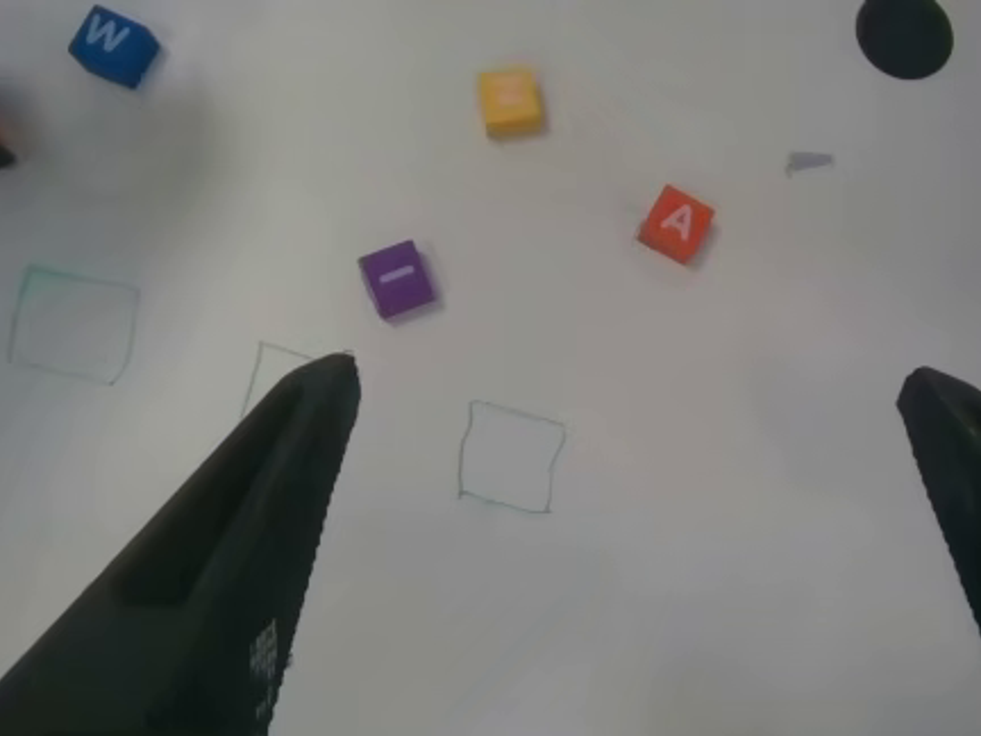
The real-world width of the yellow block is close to 3.0 cm.
